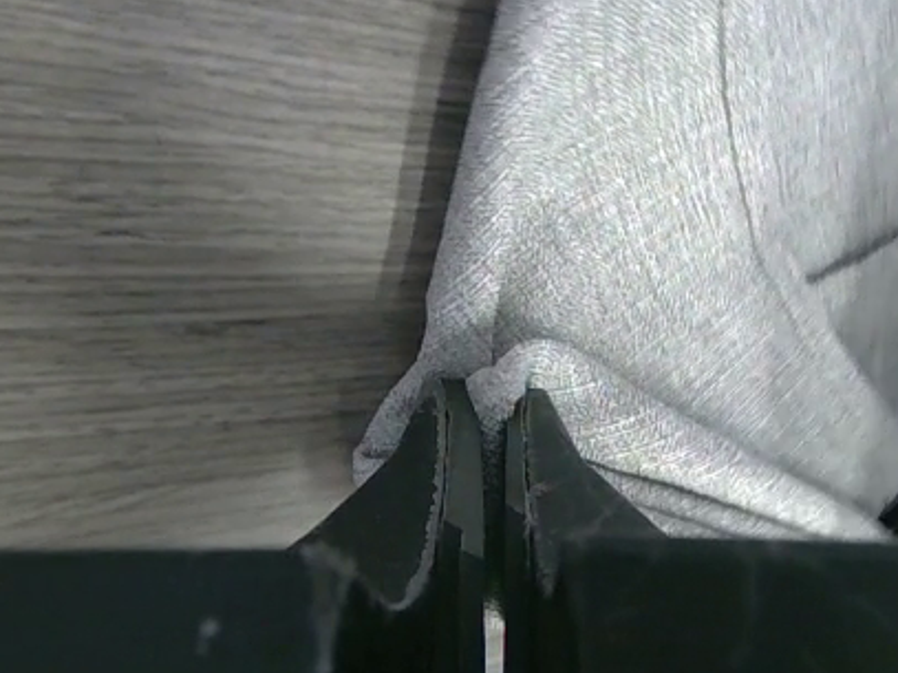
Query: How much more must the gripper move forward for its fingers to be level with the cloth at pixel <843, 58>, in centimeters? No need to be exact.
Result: 8 centimeters
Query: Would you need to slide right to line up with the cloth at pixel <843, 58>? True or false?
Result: true
